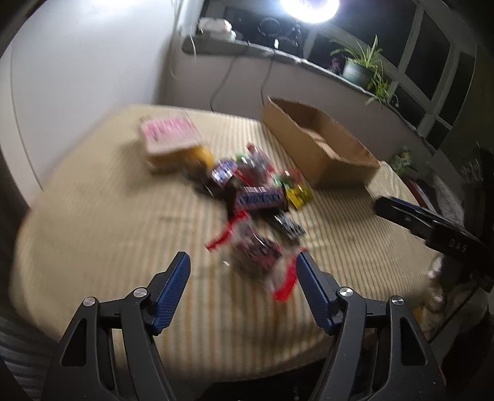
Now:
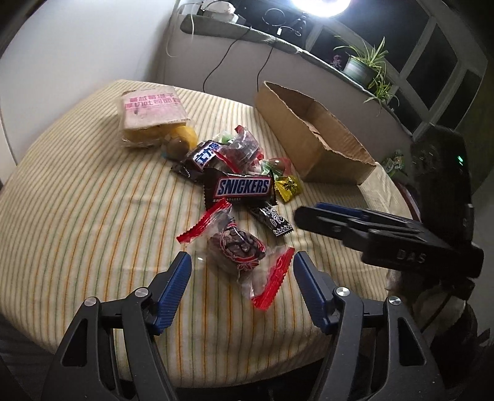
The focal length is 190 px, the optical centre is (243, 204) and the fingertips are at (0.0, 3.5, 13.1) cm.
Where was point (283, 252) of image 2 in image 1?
[298, 252]
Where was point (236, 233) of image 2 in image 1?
[256, 238]
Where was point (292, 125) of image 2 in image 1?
[298, 137]
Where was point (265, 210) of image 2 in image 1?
[279, 217]
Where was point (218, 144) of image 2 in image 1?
[234, 163]
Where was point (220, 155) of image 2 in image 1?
[236, 172]
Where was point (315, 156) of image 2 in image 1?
[321, 165]
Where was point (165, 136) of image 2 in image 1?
[184, 159]
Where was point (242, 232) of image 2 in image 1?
[261, 237]
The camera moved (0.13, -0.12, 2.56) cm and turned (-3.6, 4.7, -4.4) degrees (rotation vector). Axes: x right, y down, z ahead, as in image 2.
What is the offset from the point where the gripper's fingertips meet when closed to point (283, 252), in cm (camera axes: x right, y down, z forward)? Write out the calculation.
Match in image 1: (298, 252)
Lens distortion: too large to triangulate
Depth ≈ 14.4 cm
Right of the camera ≈ 3.2 cm
Down from the camera ≈ 3.7 cm
Offset = (right, down, depth) − fingertips = (3.2, 3.7, 14.4) − (0.0, 3.5, 13.1) = (3.2, 0.2, 1.3) cm
If I closed now, would that point be between the fingertips? maybe
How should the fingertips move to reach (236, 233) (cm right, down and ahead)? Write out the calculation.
Match in image 1: (256, 238)
Lens distortion: small
With the camera's turn undone = (256, 238) rotated by (3.6, -4.7, 4.4) degrees = (238, 226)
Shift in y = 226 − 233 = -7 px, too small to triangulate
Depth ≈ 13.4 cm
Right of the camera = (x − centre x) × depth / focal length = (236 − 243) × 13.4 / 190 = -0.5 cm
Down from the camera = (y − centre y) × depth / focal length = (233 − 204) × 13.4 / 190 = 2.0 cm
Offset = (right, down, depth) − fingertips = (-0.5, 2.0, 13.4) − (0.0, 3.5, 13.1) = (-0.5, -1.5, 0.3) cm
If I closed now, would that point be between the fingertips? maybe
